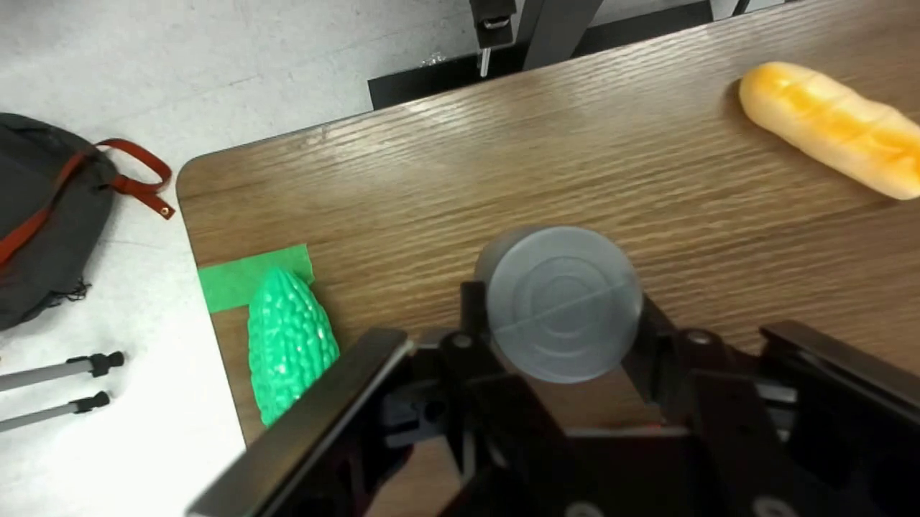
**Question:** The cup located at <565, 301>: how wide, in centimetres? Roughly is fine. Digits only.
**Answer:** 4

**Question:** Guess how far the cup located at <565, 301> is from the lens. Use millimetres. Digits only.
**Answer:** 145

